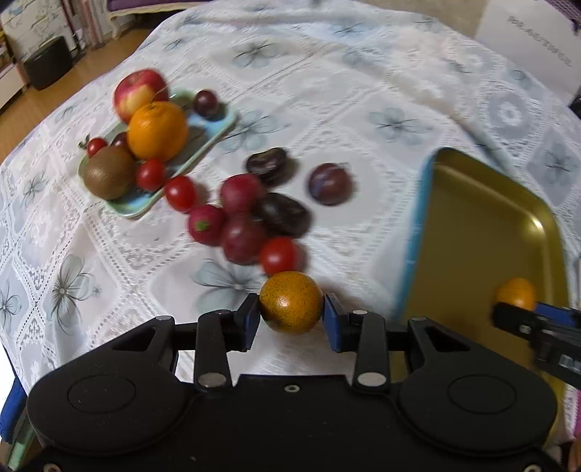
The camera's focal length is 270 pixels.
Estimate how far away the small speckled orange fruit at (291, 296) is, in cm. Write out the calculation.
Physical span ≈ 3.5 cm
Edges: (291, 271), (291, 333)
Span in the image = 333 - 271 = 62 px
Distance = focal length * physical span / span in the image = 270 * 3.5 / 62 = 15.2 cm
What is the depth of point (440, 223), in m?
0.248
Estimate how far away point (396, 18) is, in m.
0.406
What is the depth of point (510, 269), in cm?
22.8
